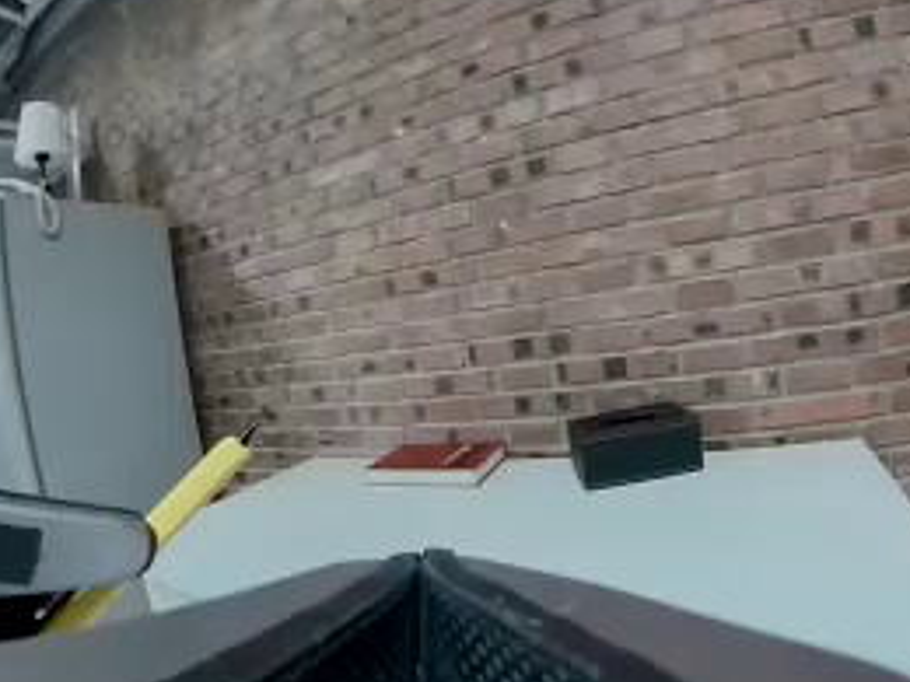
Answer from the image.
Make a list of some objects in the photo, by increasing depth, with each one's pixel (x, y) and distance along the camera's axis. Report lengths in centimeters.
1. black box: [656, 438], 78.5 cm
2. red book: [460, 463], 96.8 cm

